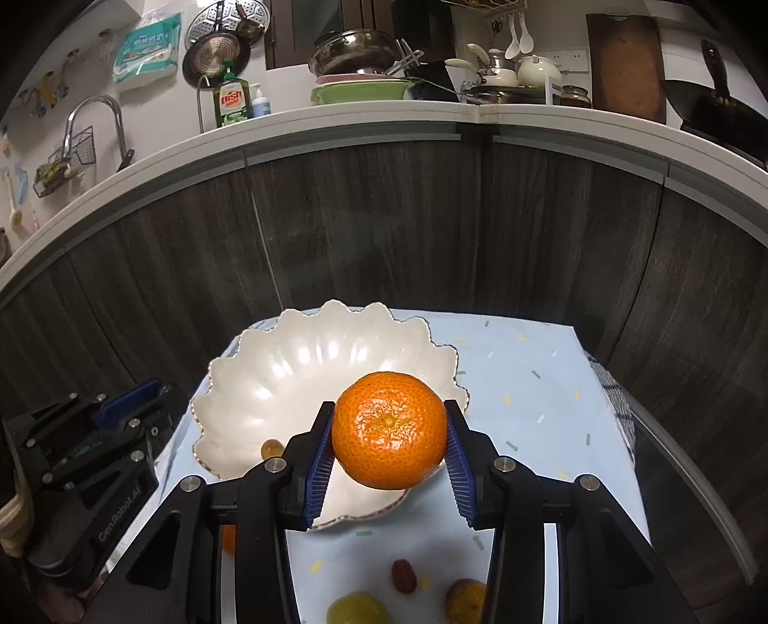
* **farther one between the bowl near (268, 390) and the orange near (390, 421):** the bowl
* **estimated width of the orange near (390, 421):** 39 mm
